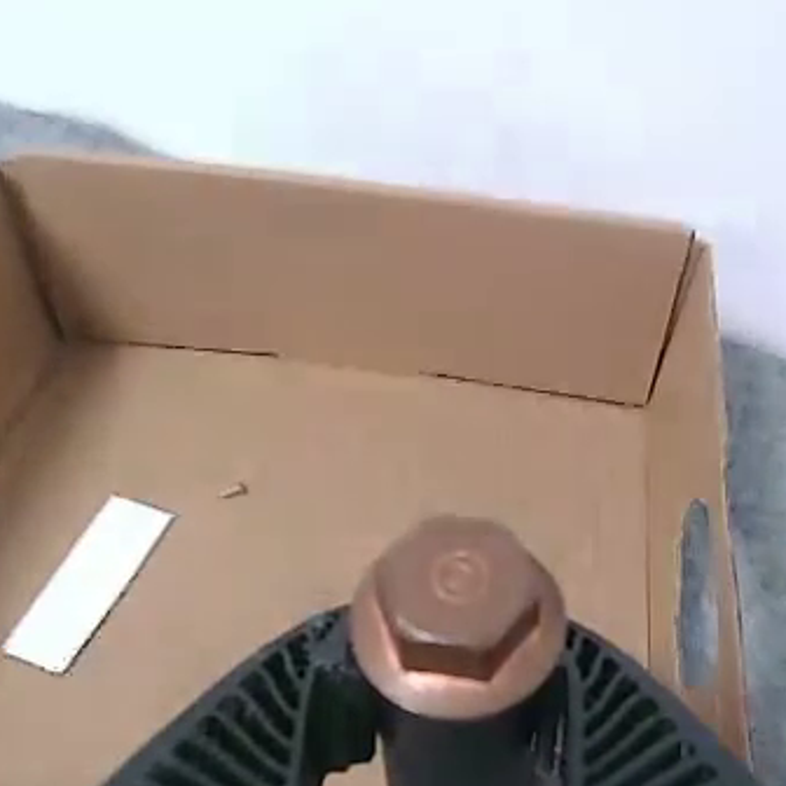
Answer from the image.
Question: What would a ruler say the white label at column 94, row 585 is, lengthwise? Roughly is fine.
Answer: Roughly 5 cm at its longest.

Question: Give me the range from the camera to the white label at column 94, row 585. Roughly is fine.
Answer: It's roughly 27 cm from the lens.

